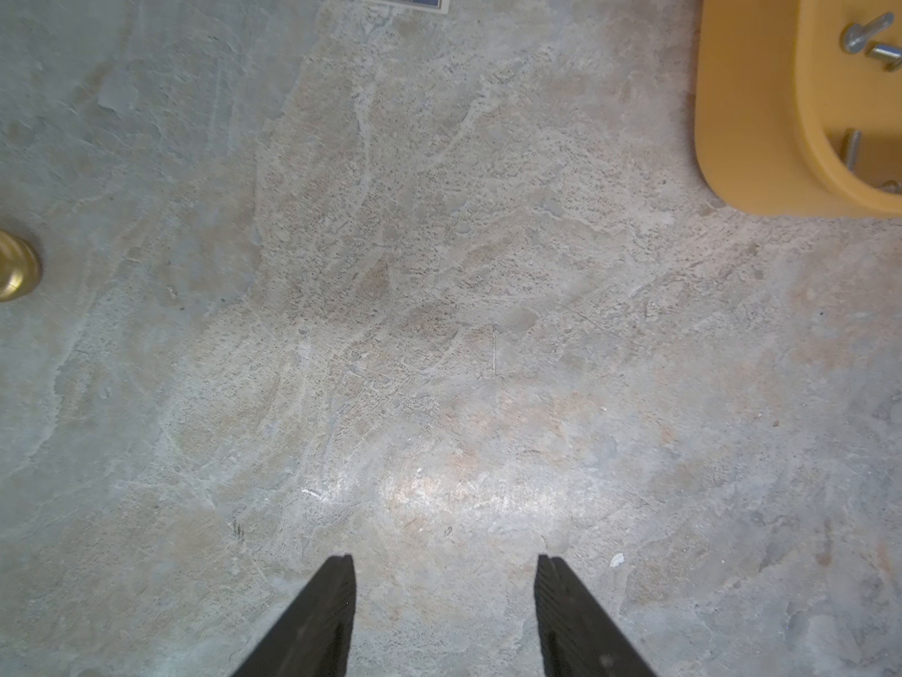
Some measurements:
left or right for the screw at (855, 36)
Easy: right.
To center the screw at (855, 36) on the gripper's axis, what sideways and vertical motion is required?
Shift 7.6 inches to the right and 5.2 inches up.
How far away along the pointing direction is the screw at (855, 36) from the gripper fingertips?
That'd be 6.4 inches.
